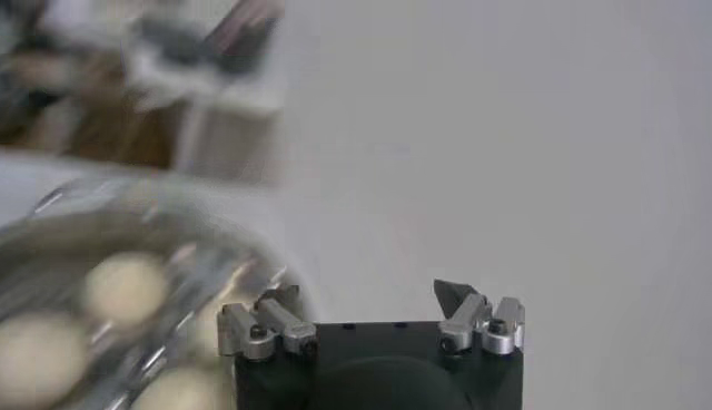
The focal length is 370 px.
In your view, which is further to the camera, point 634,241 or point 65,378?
point 634,241

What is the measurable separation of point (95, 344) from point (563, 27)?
67.3cm

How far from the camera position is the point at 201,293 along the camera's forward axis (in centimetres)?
43.1

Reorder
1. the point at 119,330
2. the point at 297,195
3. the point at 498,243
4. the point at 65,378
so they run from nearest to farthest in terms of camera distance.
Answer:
1. the point at 65,378
2. the point at 119,330
3. the point at 498,243
4. the point at 297,195

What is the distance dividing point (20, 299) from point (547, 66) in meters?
0.676

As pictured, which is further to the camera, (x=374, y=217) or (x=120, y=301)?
(x=374, y=217)

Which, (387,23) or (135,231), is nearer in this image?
(135,231)

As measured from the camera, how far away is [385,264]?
27.21 inches

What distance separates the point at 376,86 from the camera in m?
0.727

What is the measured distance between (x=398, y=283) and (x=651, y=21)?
53.2 centimetres

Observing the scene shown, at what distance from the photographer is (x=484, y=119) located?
1.895ft

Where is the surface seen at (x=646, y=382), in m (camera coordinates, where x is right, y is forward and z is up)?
(0.332, 0.417, -0.196)

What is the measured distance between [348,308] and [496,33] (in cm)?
55.3

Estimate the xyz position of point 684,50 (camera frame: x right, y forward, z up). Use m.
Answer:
(0.447, 0.498, 0.220)

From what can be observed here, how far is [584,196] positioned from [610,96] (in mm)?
126

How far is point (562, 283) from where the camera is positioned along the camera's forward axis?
481 millimetres

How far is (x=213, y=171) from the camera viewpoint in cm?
107.5

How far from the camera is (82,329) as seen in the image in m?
0.345

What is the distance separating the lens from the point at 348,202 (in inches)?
30.50

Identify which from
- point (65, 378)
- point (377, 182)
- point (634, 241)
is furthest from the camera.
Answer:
point (377, 182)

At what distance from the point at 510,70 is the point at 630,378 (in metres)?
0.436

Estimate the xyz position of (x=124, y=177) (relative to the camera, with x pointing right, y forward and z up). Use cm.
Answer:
(-48.8, 75.8, 7.1)

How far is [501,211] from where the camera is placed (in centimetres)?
54.9
